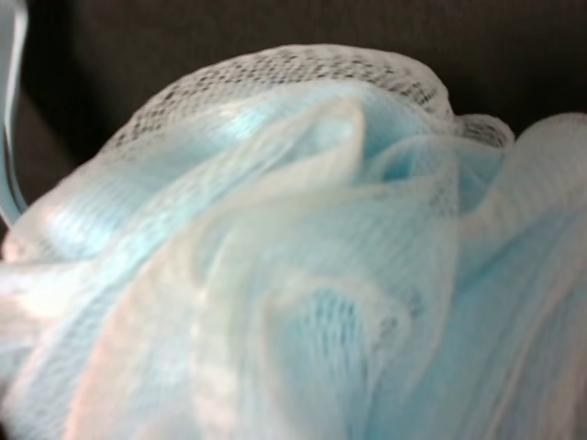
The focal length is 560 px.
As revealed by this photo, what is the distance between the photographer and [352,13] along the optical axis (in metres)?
0.153

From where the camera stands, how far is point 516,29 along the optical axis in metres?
0.157

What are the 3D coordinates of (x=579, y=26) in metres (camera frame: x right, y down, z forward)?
(0.080, -0.053, 0.157)

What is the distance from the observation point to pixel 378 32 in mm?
155

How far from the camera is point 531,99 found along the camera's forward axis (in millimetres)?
162

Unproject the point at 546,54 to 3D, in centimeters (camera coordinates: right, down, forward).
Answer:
(7.1, -4.6, 15.9)

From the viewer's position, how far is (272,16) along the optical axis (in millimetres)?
152

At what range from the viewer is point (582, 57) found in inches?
6.27

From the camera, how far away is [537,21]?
156 mm

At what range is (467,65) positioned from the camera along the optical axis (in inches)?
6.22

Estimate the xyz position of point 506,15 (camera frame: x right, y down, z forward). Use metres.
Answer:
(0.059, -0.056, 0.155)

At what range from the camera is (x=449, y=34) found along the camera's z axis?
0.156 metres

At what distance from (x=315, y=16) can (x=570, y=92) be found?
0.250ft
